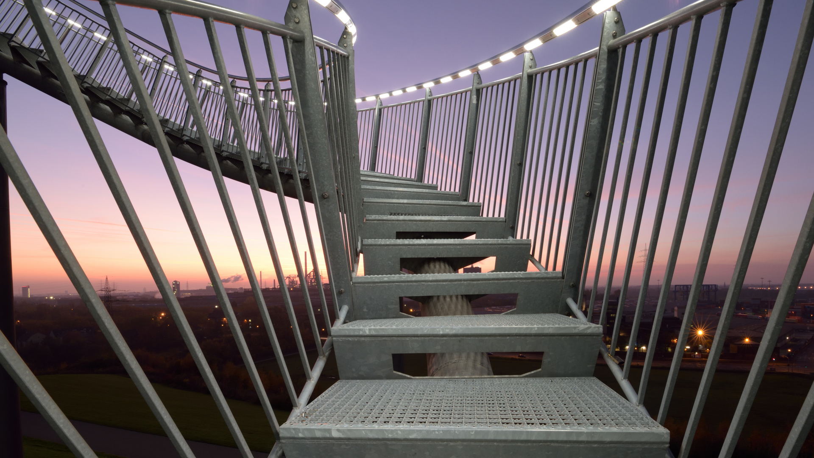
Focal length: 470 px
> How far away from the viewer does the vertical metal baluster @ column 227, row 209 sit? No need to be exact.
Approximately 112 cm
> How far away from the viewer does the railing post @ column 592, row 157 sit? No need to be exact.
Approximately 176 cm
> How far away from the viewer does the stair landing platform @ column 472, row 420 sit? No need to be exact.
Approximately 118 cm
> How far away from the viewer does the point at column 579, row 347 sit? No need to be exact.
Approximately 146 cm
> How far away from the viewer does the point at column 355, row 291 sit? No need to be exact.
Approximately 177 cm
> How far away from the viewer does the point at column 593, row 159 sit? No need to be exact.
Approximately 175 cm
